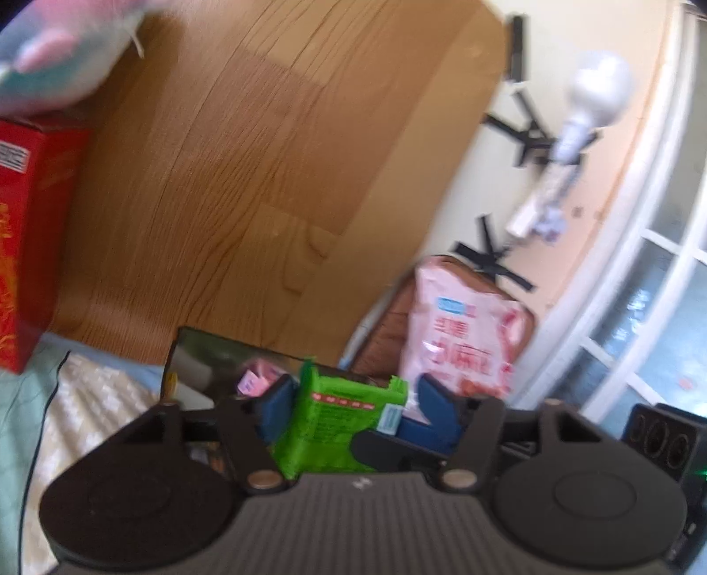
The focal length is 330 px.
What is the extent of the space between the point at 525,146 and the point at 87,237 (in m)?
0.523

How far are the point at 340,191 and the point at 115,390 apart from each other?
0.889ft

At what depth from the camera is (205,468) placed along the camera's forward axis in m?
0.059

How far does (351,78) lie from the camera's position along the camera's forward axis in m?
0.247

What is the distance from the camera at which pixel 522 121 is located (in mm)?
356

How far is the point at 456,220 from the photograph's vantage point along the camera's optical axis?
0.392 m

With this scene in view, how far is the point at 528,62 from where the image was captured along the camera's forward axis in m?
0.311

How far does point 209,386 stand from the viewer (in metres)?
0.249

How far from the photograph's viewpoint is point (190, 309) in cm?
31.3

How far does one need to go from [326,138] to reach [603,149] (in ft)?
1.792

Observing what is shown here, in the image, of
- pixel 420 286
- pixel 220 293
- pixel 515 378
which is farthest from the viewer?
pixel 515 378

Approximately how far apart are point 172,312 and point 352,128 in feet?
0.835

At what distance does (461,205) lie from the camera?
0.384 metres

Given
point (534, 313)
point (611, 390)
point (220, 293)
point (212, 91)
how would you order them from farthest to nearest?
point (534, 313), point (611, 390), point (220, 293), point (212, 91)

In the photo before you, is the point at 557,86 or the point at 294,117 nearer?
the point at 294,117

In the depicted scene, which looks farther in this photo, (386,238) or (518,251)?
(518,251)

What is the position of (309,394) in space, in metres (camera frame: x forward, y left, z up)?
(0.128, 0.021, -0.036)

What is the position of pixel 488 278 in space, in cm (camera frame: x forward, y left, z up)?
(45.2, -18.3, 3.7)

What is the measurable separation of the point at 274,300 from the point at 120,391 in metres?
0.187

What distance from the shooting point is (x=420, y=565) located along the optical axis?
0.039 metres

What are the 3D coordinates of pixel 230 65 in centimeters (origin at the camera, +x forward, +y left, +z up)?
(20.5, 10.9, 19.9)

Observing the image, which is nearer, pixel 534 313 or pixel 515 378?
pixel 534 313

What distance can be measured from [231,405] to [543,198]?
43.5cm
